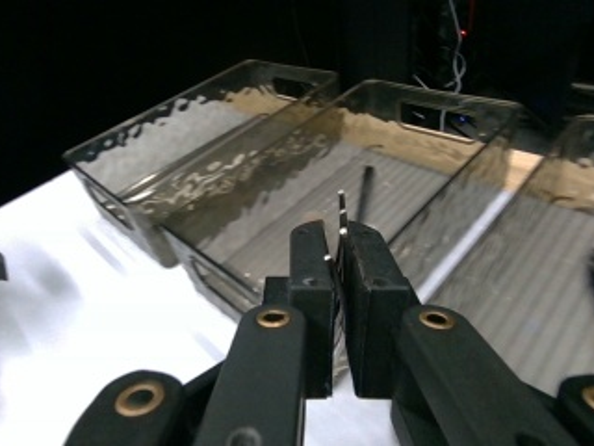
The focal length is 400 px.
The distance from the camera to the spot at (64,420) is 27 cm.
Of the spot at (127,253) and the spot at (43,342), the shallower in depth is the spot at (43,342).
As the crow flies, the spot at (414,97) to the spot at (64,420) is 39 cm.
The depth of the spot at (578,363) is 24 cm.
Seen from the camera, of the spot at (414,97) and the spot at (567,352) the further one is the spot at (414,97).
